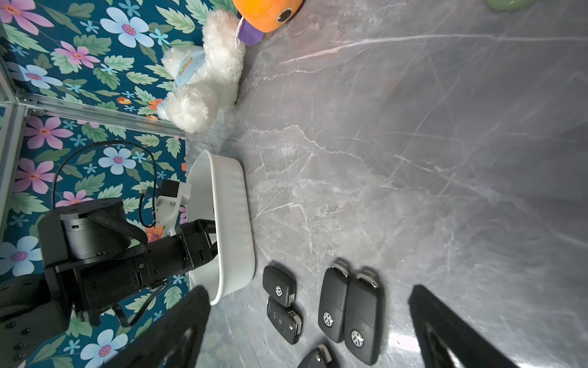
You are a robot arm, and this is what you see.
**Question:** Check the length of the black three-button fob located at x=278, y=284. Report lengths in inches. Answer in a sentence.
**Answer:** Based on the photo, the length of the black three-button fob located at x=278, y=284 is estimated at 2.3 inches.

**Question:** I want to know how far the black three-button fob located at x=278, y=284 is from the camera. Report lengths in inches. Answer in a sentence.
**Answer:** The black three-button fob located at x=278, y=284 appears at a camera distance of 10.8 inches.

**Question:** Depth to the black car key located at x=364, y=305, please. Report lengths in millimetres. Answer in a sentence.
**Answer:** The black car key located at x=364, y=305 sits 188 millimetres from the camera.

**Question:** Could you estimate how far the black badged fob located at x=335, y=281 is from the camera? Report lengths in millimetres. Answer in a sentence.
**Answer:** The depth of the black badged fob located at x=335, y=281 is 211 millimetres.

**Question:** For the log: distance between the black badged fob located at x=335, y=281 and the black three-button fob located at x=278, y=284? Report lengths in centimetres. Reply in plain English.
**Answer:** Straight-line distance, the black badged fob located at x=335, y=281 to the black three-button fob located at x=278, y=284: 9.7 centimetres.

